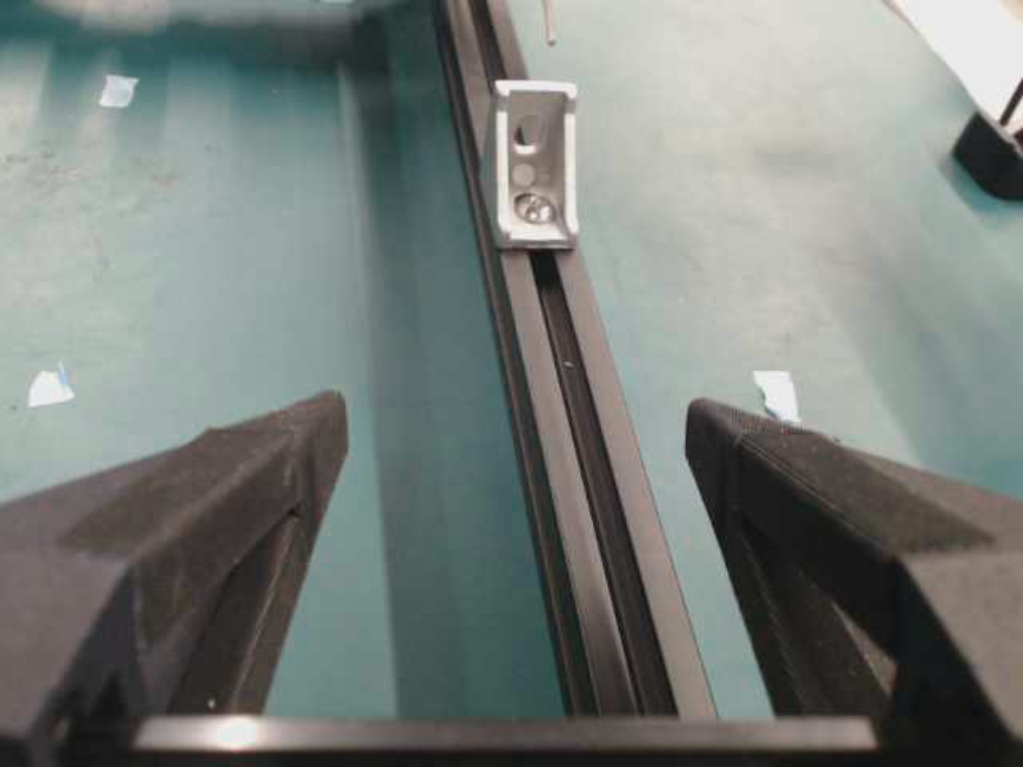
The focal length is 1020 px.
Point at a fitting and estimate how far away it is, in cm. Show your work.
Location: (533, 160)
Edge pixels: (531, 80), (533, 246)
Span in the image = sqrt((533 - 531)^2 + (246 - 80)^2) = 166 px
Physical span ≈ 3.8 cm
Distance from the camera = focal length * physical span / span in the image = 1020 * 3.8 / 166 = 23.3 cm
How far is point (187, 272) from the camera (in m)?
0.265
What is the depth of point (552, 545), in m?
0.188
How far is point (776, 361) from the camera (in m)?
0.276
